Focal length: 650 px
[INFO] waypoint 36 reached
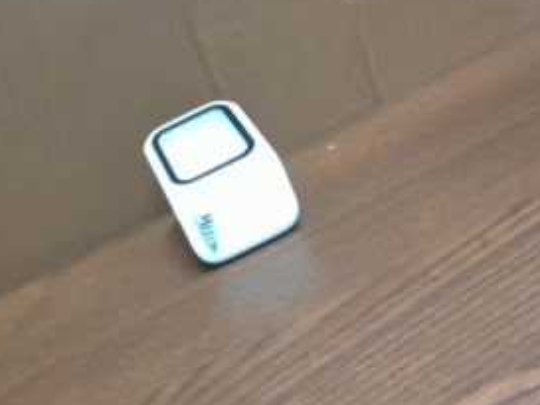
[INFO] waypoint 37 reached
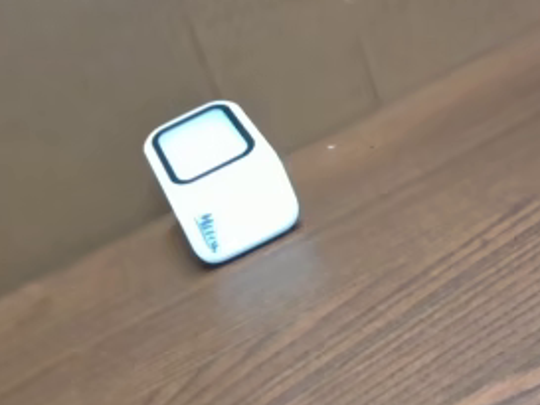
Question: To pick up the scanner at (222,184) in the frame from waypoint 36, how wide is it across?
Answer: 9.0 centimeters

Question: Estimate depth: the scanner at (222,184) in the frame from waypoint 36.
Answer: It's roughly 48.4 centimeters from the lens.

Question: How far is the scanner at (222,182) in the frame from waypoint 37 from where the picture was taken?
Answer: Its depth is about 48.5 centimeters.

